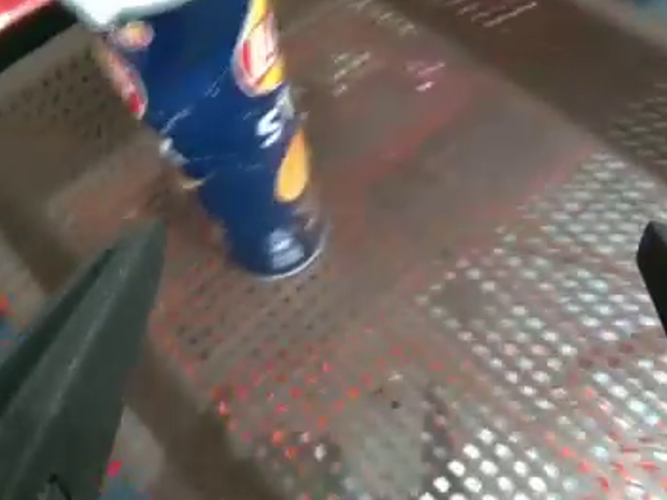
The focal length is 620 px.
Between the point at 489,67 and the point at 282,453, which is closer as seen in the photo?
the point at 282,453

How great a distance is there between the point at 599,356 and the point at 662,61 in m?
0.17

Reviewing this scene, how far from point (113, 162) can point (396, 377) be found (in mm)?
245

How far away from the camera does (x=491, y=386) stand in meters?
0.34

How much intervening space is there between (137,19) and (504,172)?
10.13 inches

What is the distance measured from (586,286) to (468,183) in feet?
0.32

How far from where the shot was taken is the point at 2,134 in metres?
0.39

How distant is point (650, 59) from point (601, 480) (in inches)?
9.21

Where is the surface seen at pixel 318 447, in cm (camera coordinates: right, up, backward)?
(-0.8, -10.6, -33.4)

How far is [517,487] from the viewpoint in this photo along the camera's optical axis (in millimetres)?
314

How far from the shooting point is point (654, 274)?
0.11 meters

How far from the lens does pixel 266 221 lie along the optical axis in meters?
0.34

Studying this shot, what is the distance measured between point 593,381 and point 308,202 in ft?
0.62

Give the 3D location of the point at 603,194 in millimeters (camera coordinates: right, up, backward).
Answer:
(170, 35, -385)

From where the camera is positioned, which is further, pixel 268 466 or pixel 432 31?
pixel 432 31

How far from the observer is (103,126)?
422mm

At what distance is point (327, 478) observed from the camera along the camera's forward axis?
326 millimetres

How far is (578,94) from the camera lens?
397 millimetres

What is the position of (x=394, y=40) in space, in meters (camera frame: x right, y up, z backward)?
(0.046, 0.156, -0.464)

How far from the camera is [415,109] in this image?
17.09 inches
